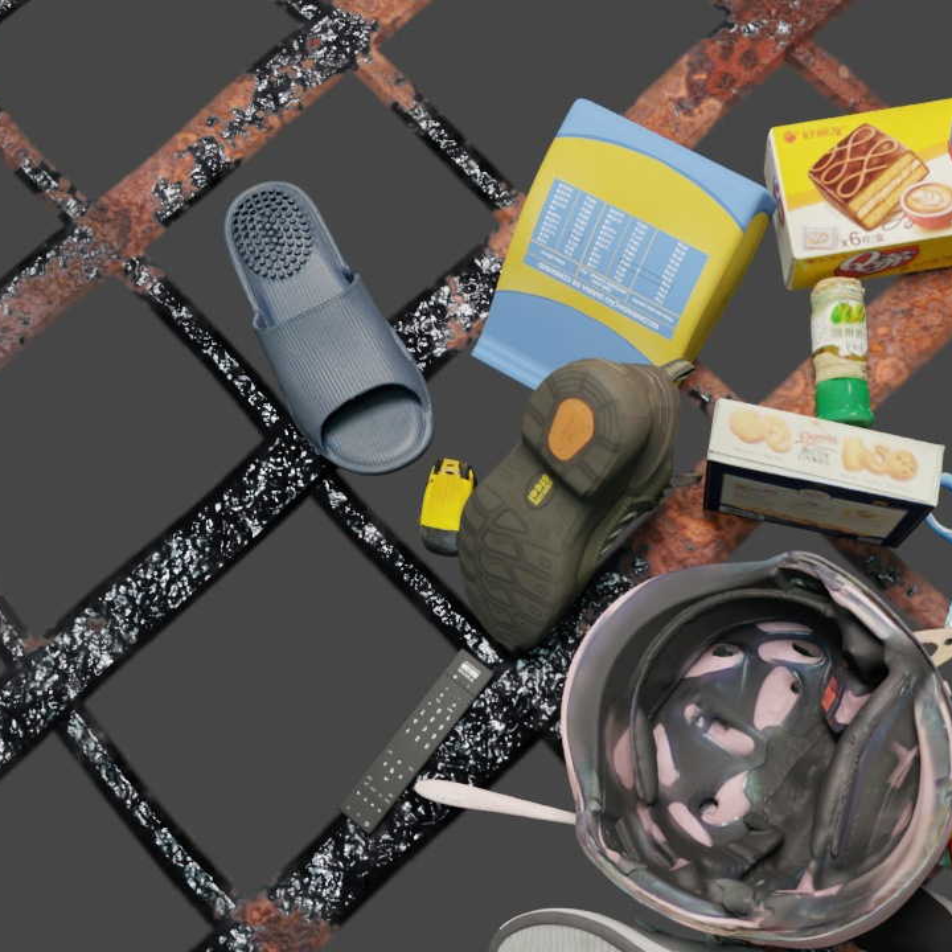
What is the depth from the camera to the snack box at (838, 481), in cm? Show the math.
Edge pixels: (707, 451), (939, 498)
Physical size parallel to the image plane: about 15.7 cm
Size in the image = sqrt((939 - 707)^2 + (498 - 451)^2) = 237 px
Focal length: about 1210 px
Depth = focal length * physical size / size in the image = 1210 * 15.7 / 237 = 80.2 cm
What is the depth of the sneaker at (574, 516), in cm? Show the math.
Edge pixels: (685, 360), (506, 648)
Physical size parallel to the image plane: about 23.1 cm
Size in the image = sqrt((685 - 506)^2 + (648 - 360)^2) = 339 px
Depth = focal length * physical size / size in the image = 1210 * 23.1 / 339 = 82.5 cm
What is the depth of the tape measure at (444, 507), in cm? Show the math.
Edge pixels: (457, 459), (434, 552)
Physical size parallel to the image plane: about 6.8 cm
Size in the image = sqrt((457 - 434)^2 + (552 - 459)^2) = 96 px
Depth = focal length * physical size / size in the image = 1210 * 6.8 / 96 = 85.7 cm
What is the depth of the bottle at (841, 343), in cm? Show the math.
Edge pixels: (836, 277), (845, 424)
Physical size parallel to the image plane: about 10.7 cm
Size in the image = sqrt((845 - 836)^2 + (424 - 277)^2) = 147 px
Depth = focal length * physical size / size in the image = 1210 * 10.7 / 147 = 88.1 cm
